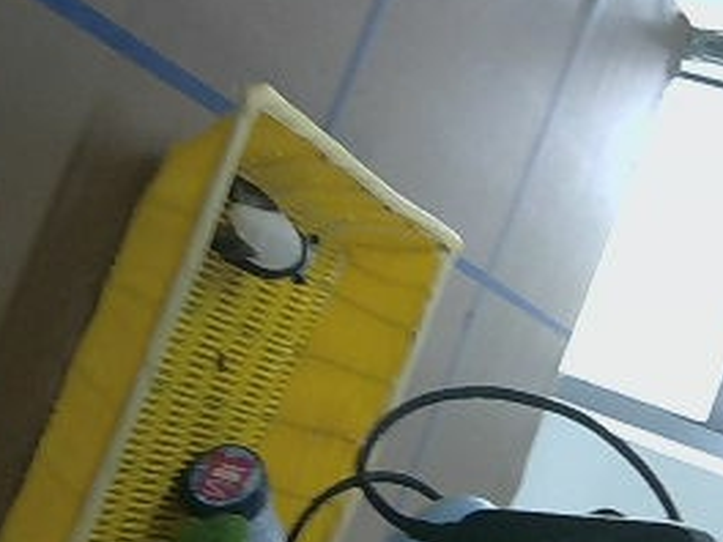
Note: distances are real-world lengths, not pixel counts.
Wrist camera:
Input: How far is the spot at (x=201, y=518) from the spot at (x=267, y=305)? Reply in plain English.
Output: The distance from the spot at (x=201, y=518) to the spot at (x=267, y=305) is 5.1 inches.
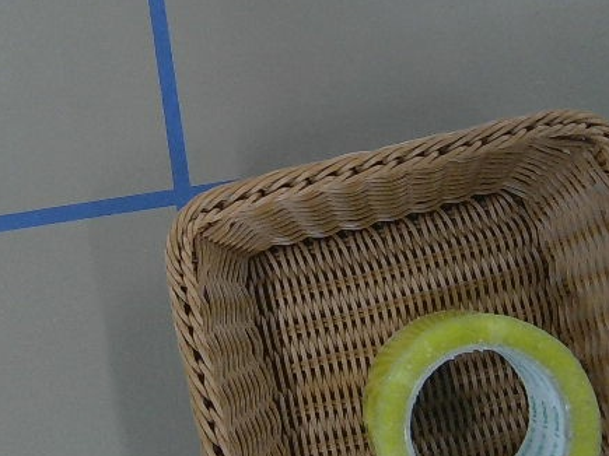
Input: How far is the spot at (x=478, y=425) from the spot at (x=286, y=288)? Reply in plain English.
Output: The distance from the spot at (x=478, y=425) to the spot at (x=286, y=288) is 5.3 inches.
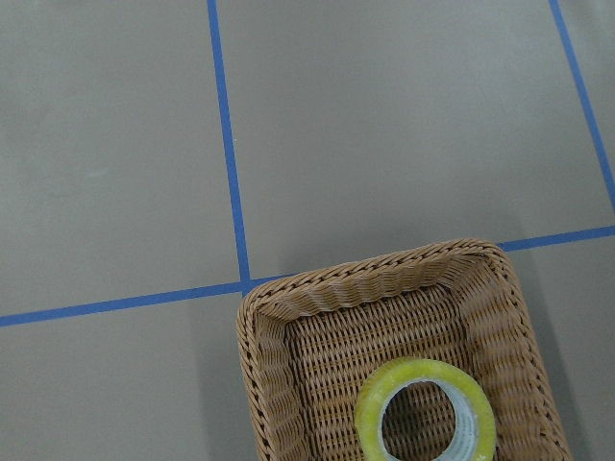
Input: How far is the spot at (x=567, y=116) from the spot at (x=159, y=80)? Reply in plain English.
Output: The distance from the spot at (x=567, y=116) to the spot at (x=159, y=80) is 18.2 inches.
